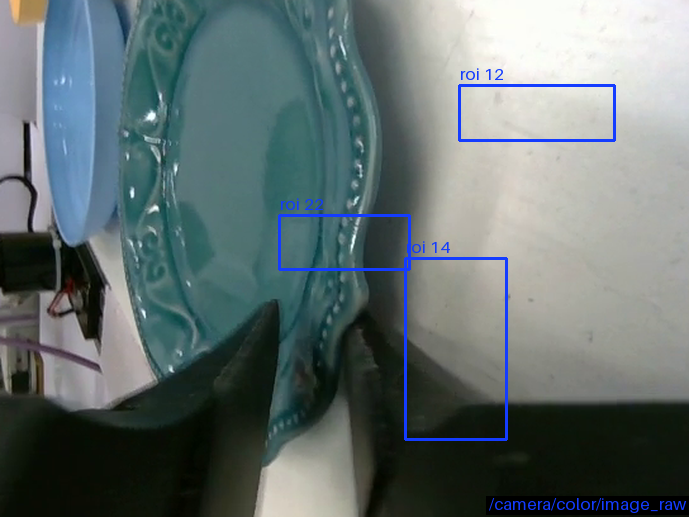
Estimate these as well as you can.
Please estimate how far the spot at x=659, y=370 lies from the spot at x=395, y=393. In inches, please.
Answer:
1.8 inches
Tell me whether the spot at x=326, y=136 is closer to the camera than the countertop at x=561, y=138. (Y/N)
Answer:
N
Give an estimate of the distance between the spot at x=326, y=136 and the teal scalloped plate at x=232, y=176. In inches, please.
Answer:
3.0 inches
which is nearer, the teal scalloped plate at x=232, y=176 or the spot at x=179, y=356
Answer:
the teal scalloped plate at x=232, y=176
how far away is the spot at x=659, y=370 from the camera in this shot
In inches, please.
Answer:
3.4 inches
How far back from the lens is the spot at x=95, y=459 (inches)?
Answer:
1.8 inches
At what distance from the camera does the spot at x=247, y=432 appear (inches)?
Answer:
4.3 inches
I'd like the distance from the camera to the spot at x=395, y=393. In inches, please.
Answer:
3.2 inches
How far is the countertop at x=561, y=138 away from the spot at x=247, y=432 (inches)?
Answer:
3.5 inches
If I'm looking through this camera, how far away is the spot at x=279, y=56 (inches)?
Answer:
6.2 inches
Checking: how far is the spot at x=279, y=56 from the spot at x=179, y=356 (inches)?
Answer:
5.3 inches
